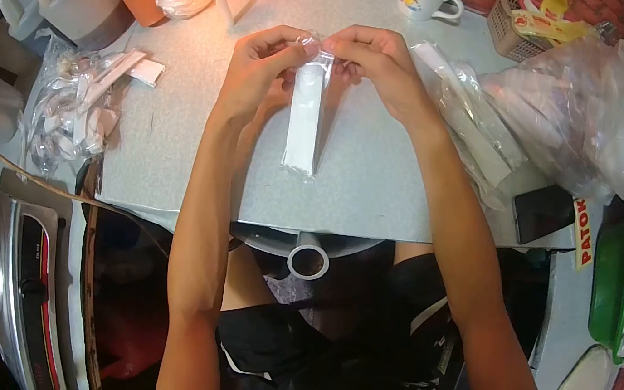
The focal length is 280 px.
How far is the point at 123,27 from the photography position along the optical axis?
0.364 m

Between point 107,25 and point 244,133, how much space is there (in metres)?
0.361

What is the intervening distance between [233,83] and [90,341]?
47.8 cm

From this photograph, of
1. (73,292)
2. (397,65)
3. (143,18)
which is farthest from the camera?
(143,18)

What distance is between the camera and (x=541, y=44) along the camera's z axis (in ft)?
0.947

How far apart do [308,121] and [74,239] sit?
1.372 feet

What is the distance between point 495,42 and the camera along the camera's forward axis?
1.211ft

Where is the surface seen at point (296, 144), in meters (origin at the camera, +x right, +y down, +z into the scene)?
(-0.018, -0.060, 0.327)

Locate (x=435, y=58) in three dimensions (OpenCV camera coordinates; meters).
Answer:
(0.191, -0.207, 0.358)

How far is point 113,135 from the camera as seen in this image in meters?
0.360

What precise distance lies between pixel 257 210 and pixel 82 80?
38.6 cm

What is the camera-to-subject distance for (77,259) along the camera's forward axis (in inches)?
12.67

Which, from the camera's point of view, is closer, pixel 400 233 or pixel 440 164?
pixel 440 164

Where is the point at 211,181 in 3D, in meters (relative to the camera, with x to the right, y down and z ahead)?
(-0.111, -0.015, 0.293)

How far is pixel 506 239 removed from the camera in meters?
0.339

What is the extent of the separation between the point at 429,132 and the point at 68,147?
0.523 meters

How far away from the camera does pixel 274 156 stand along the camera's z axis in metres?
0.354

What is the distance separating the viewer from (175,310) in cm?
28.6

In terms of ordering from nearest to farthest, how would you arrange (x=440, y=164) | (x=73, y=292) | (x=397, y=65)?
1. (x=397, y=65)
2. (x=440, y=164)
3. (x=73, y=292)

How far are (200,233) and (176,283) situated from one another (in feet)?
0.237

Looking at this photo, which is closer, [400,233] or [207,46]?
[400,233]

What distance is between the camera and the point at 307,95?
29.4 centimetres

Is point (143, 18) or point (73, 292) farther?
point (143, 18)
